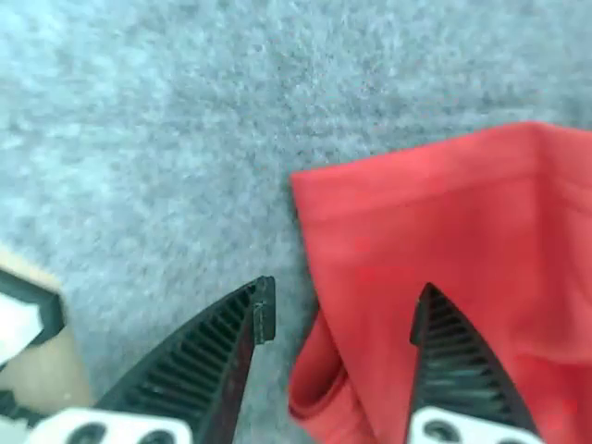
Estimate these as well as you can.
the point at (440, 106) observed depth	5 in.
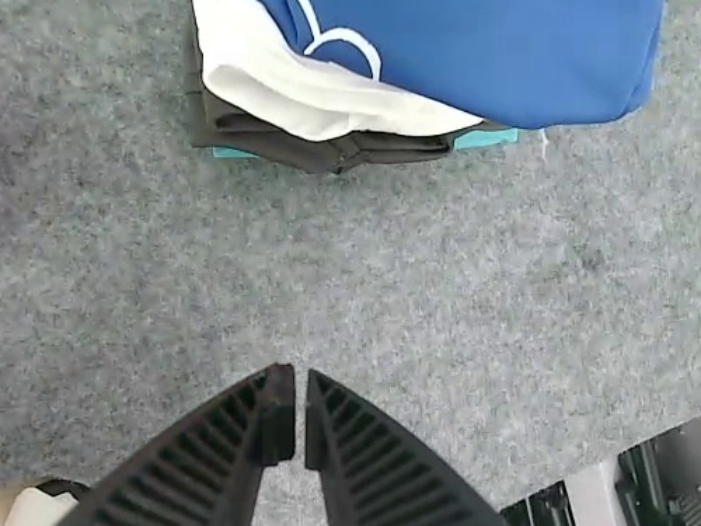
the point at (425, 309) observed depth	11 in.
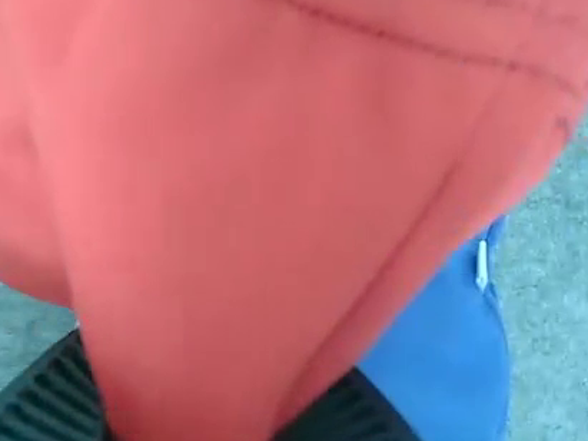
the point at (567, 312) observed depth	14 in.
